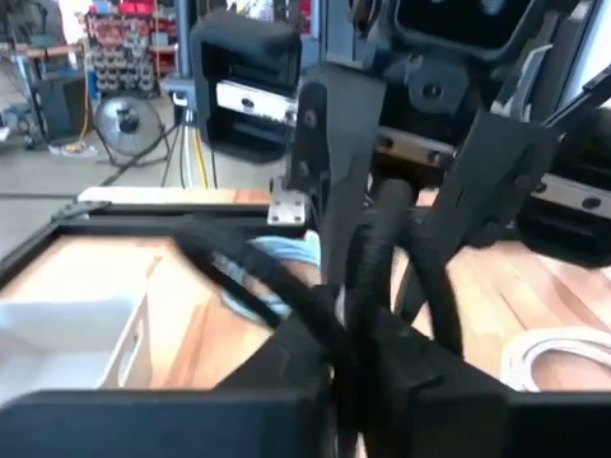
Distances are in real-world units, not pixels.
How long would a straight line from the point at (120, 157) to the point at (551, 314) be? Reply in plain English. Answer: Straight-line distance, the point at (120, 157) to the point at (551, 314): 137.6 in.
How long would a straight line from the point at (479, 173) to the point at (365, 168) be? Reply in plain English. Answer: Straight-line distance, the point at (479, 173) to the point at (365, 168): 1.5 in.
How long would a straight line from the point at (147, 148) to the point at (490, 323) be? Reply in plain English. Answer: Straight-line distance, the point at (147, 148) to the point at (490, 323): 132.1 in.
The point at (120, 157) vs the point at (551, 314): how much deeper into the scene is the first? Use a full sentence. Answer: The camera's distance to the point at (120, 157) is greater than its distance to the point at (551, 314) by 115.7 in.
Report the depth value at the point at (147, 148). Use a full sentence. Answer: In this image, the depth of the point at (147, 148) is roughly 130.9 in.
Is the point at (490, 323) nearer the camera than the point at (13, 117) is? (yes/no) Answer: Yes.
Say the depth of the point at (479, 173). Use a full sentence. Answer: From where the picture was taken, the point at (479, 173) is about 5.5 in away.
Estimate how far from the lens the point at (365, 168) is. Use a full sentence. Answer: Measured from the camera, the point at (365, 168) is 5.4 in away.
